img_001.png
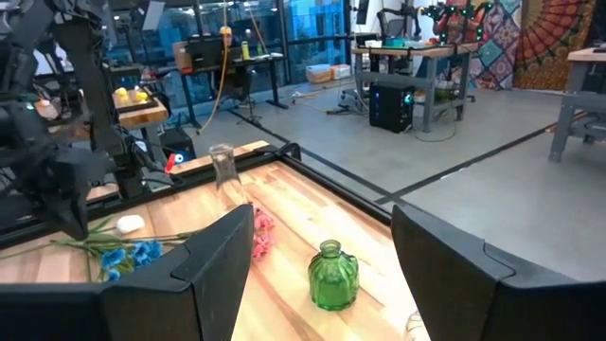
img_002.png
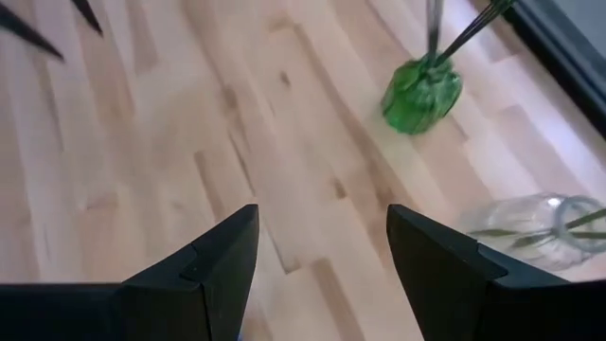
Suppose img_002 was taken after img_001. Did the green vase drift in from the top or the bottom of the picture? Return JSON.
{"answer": "the bottom"}

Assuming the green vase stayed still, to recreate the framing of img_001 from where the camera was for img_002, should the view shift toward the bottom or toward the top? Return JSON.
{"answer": "toward the top"}

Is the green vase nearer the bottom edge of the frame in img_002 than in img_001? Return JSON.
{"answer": "no"}

